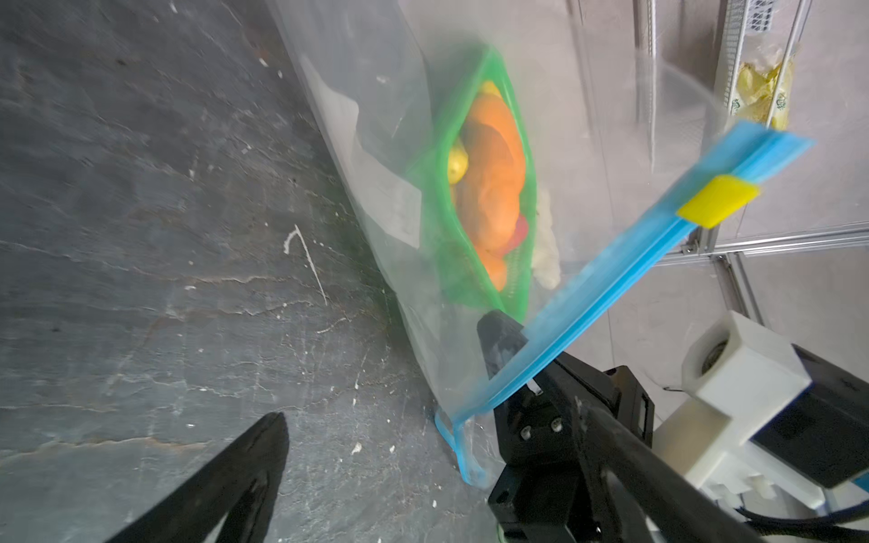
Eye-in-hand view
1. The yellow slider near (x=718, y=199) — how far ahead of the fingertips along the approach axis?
0.6 in
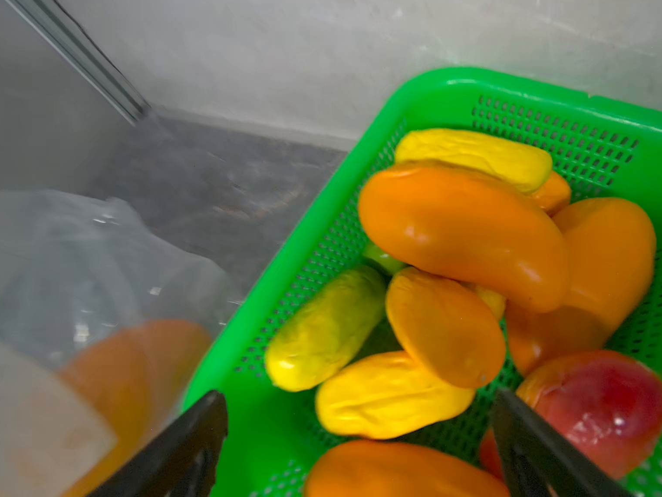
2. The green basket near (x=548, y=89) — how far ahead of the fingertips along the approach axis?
7.5 in
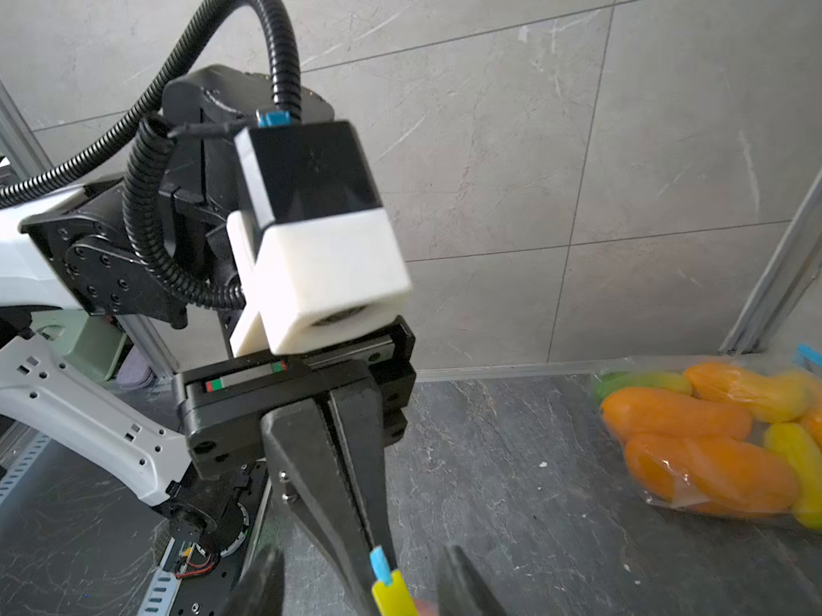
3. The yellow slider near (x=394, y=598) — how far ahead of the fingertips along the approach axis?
0.4 in
